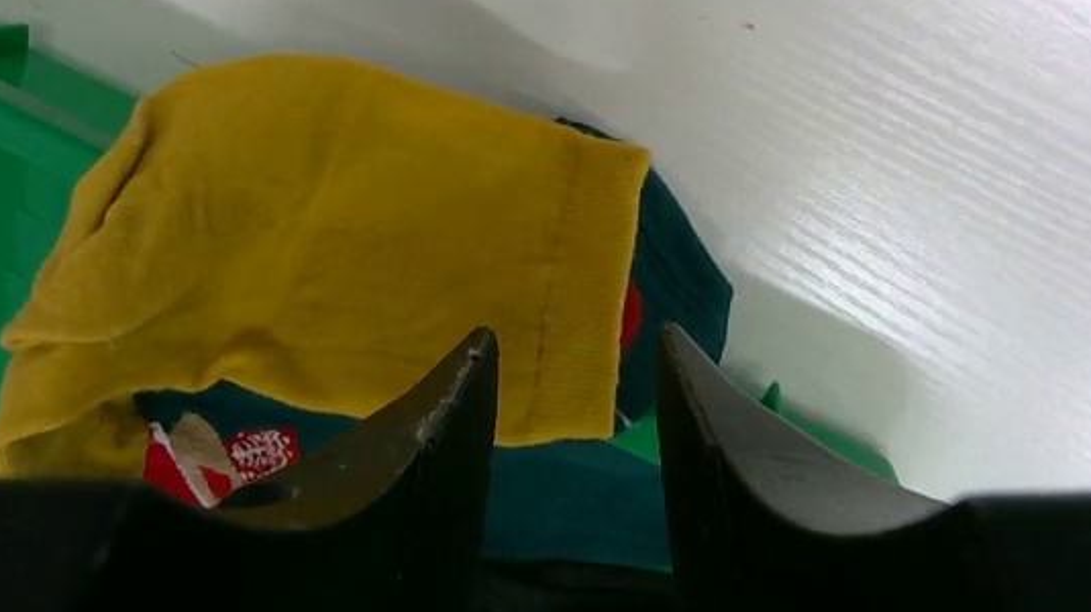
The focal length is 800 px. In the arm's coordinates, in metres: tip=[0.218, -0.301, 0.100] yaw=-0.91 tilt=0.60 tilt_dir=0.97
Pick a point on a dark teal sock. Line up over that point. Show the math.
Dark teal sock: at (680, 282)
Going straight down, the gripper lands at: (598, 283)
Error right in the image ≈ 0.016 m
Error up in the image ≈ -0.009 m
Image right, in the arm's axes = (cos(yaw), sin(yaw)) = (cos(-0.91), sin(-0.91)) = (0.614, -0.790)
Image up, in the arm's axes = (-sin(yaw), cos(yaw)) = (0.790, 0.614)
Move = error right * image right + error up * image up = 0.016 * (0.614, -0.790) + (-0.009) * (0.790, 0.614) = (0.003, -0.018) m
Goal = tip + move = (0.218, -0.301) + (0.003, -0.018) = (0.221, -0.319) m
Length of the move = sqrt(0.003^2 + (-0.018)^2) = 0.018 m
Lined up to begin with (within 0.02 m)? 0.018 < 0.02, so yes
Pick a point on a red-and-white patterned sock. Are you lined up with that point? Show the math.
Red-and-white patterned sock: at (270, 451)
Going straight down, the gripper lands at: (598, 283)
Error right in the image ≈ -0.114 m
Error up in the image ≈ -0.080 m
Image right, in the arm's axes = (cos(yaw), sin(yaw)) = (cos(-0.91), sin(-0.91)) = (0.614, -0.790)
Image up, in the arm's axes = (-sin(yaw), cos(yaw)) = (0.790, 0.614)
Move = error right * image right + error up * image up = -0.114 * (0.614, -0.790) + (-0.080) * (0.790, 0.614) = (-0.133, 0.041) m
Goal = tip + move = (0.218, -0.301) + (-0.133, 0.041) = (0.085, -0.260) m
Length of the move = sqrt((-0.133)^2 + 0.041^2) = 0.139 m
Lined up (within 0.02 m)? 0.139 >= 0.02, so no
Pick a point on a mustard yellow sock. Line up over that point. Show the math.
Mustard yellow sock: at (325, 239)
Going straight down, the gripper lands at: (598, 283)
Error right in the image ≈ -0.060 m
Error up in the image ≈ 0.009 m
Image right, in the arm's axes = (cos(yaw), sin(yaw)) = (cos(-0.91), sin(-0.91)) = (0.614, -0.790)
Image up, in the arm's axes = (-sin(yaw), cos(yaw)) = (0.790, 0.614)
Move = error right * image right + error up * image up = -0.060 * (0.614, -0.790) + 0.009 * (0.790, 0.614) = (-0.030, 0.053) m
Goal = tip + move = (0.218, -0.301) + (-0.030, 0.053) = (0.188, -0.248) m
Length of the move = sqrt((-0.030)^2 + 0.053^2) = 0.061 m
Lined up to begin with (within 0.02 m)? 0.061 >= 0.02, so no
